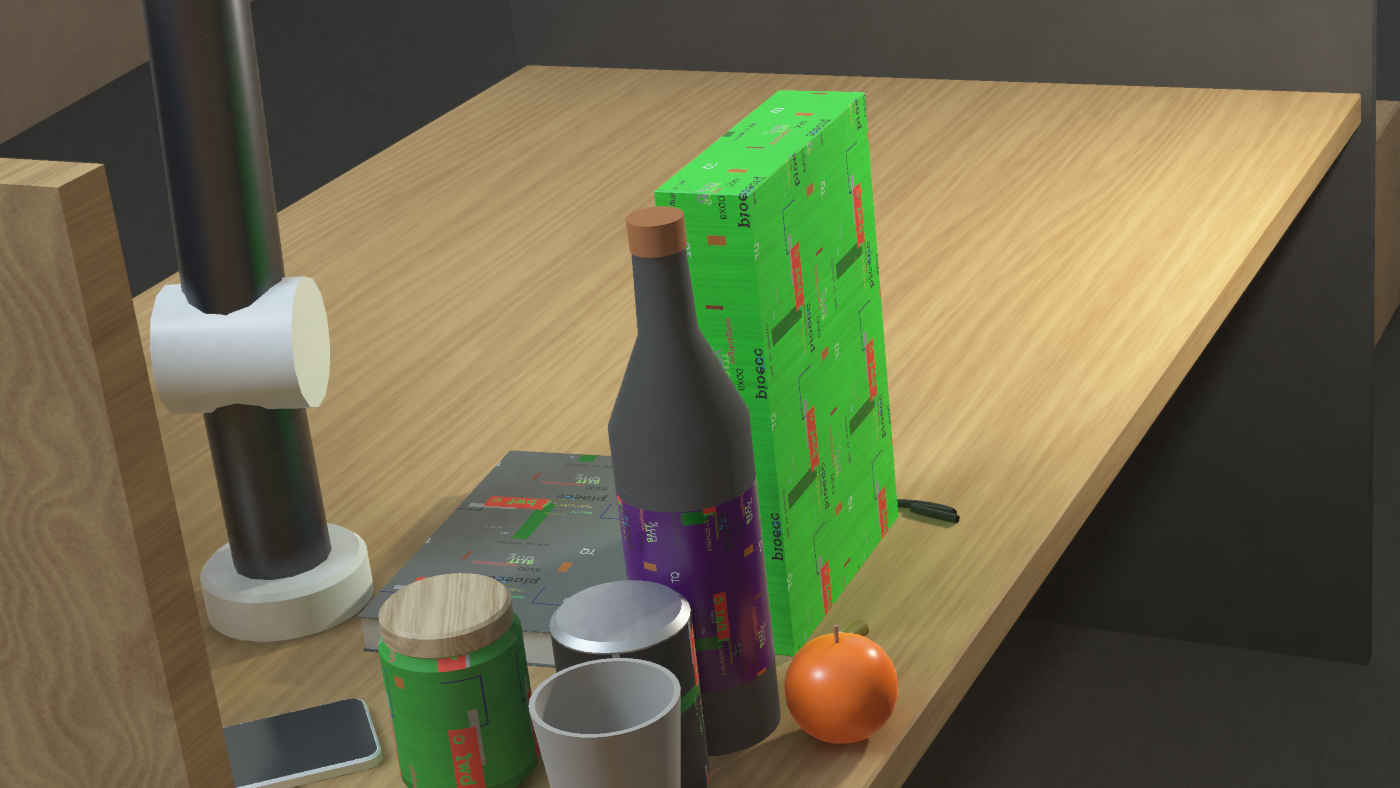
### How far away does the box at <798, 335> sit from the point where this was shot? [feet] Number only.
4.5

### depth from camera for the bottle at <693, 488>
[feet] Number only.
4.2

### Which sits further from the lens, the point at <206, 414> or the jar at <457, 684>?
point at <206, 414>

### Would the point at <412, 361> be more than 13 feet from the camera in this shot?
No.

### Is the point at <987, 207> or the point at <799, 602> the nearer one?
point at <799, 602>

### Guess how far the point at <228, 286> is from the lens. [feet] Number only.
4.7

